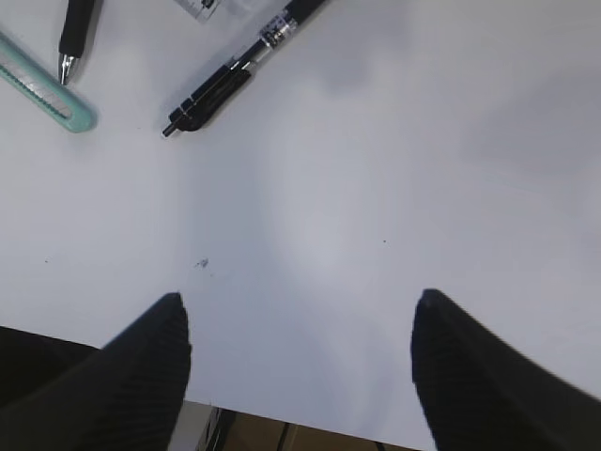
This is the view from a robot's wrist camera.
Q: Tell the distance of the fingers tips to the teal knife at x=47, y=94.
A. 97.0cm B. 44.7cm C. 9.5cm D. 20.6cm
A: D
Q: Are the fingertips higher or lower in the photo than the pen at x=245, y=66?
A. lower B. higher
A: A
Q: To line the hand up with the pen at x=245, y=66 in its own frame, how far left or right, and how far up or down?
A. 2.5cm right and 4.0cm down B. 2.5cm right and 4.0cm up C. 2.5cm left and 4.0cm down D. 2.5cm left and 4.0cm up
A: D
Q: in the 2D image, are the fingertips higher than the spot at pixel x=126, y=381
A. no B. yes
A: B
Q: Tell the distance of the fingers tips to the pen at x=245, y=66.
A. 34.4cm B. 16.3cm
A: B
